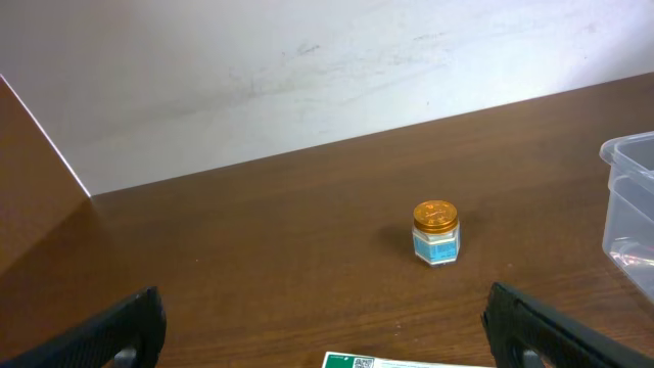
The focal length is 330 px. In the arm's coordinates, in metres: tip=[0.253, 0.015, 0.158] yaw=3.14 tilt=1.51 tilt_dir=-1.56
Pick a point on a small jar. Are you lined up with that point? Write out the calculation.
Small jar: pixel (436, 239)
Going straight down, the gripper lands: below the image
Offset right in the image ~ 0.071 m
Offset up in the image ~ 0.170 m
Image right, in the arm's axes = (cos(yaw), sin(yaw)) = (cos(3.14), sin(3.14)) = (-1.000, 0.002)
Image up, in the arm's axes = (-sin(yaw), cos(yaw)) = (-0.002, -1.000)
Move = offset right * image right + offset up * image up = 0.071 * (-1.000, 0.002) + 0.170 * (-0.002, -1.000) = (-0.071, -0.170) m
Target = tip + move = (0.253, 0.015) + (-0.071, -0.170) = (0.182, -0.155) m
Length of the move = sqrt((-0.071)**2 + (-0.170)**2) = 0.184 m
Lined up (within 0.02 m)? 0.184 >= 0.02, so no
